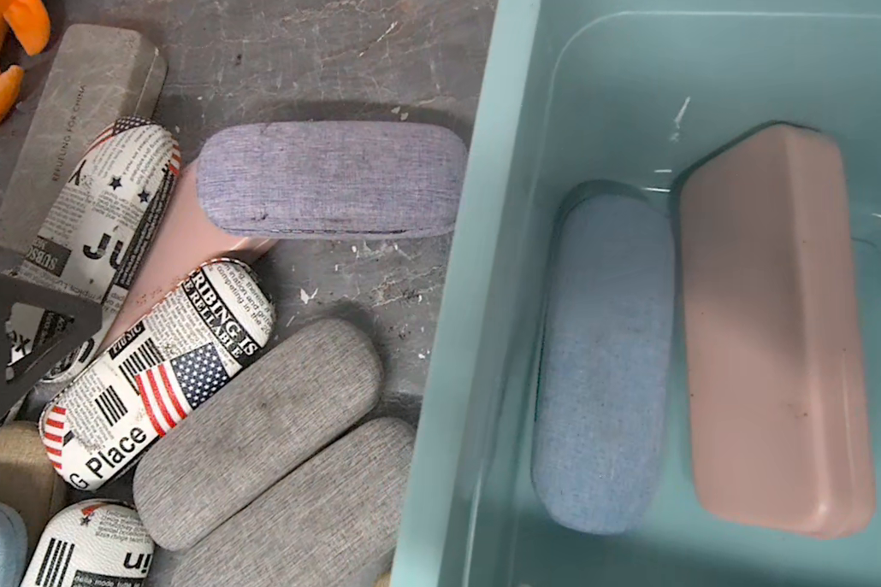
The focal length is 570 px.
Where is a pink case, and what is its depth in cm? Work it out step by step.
Pixel: (766, 252)
Edges: (752, 137), (789, 530)
Size in pixels = √((789 − 752)² + (530 − 137)²) = 395 px
Actual size ≈ 15.8 cm
Distance = focal length × actual size / size in pixels = 570 × 15.8 / 395 = 22.8 cm
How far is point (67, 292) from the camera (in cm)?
32.3
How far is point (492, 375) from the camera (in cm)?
18.2
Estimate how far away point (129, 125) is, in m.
0.347
